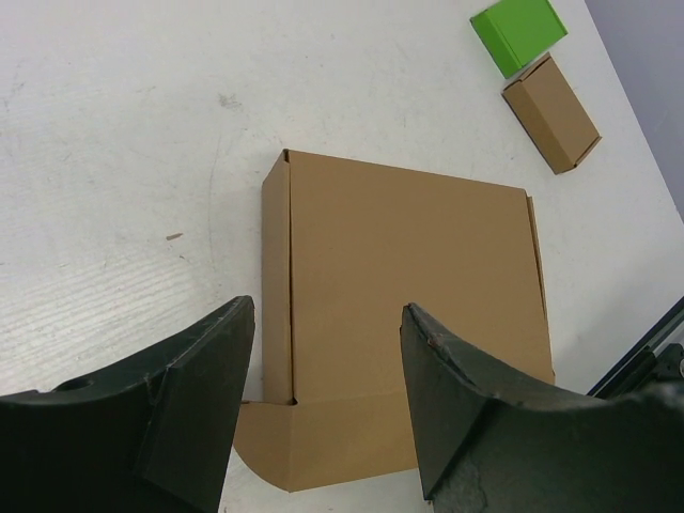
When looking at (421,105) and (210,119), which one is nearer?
(210,119)

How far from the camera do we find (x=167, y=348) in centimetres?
9.7

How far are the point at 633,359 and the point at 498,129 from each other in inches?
13.82

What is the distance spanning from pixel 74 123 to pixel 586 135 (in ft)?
1.873

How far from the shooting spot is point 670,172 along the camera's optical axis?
0.690m

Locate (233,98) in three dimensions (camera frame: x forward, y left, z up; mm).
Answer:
(367, 93, 142)

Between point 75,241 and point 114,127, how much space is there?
0.093 m

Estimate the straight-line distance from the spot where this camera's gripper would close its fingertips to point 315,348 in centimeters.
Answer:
14.6

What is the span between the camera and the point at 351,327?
0.304 m

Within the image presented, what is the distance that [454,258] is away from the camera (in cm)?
36.1

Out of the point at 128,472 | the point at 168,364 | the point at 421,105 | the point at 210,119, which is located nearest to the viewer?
the point at 128,472

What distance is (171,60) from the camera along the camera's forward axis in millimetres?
348

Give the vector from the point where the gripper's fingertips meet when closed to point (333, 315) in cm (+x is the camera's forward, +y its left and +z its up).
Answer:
(15.1, -0.1, -2.2)

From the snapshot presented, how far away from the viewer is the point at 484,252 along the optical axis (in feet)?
1.238

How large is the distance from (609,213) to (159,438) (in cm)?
65.6

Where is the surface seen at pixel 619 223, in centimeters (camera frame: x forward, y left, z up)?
(58.5, -39.3, 5.3)

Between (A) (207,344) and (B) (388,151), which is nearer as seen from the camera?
(A) (207,344)

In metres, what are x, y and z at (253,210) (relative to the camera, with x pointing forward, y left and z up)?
(0.357, 0.073, 0.044)

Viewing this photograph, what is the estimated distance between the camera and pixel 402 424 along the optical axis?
12.02 inches

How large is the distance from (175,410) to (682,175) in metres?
0.858

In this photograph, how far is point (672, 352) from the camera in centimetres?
58.1

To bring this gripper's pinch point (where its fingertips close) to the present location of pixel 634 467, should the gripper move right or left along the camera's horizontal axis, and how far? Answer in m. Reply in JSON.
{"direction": "right", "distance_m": 0.030}

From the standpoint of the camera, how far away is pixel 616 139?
618 mm

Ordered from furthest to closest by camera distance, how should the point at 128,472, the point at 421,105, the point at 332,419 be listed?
the point at 421,105 > the point at 332,419 > the point at 128,472

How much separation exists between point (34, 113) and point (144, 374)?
311 mm

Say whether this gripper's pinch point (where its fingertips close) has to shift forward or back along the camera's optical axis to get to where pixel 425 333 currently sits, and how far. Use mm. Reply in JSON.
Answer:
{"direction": "back", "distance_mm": 41}

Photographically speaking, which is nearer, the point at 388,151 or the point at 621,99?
the point at 388,151
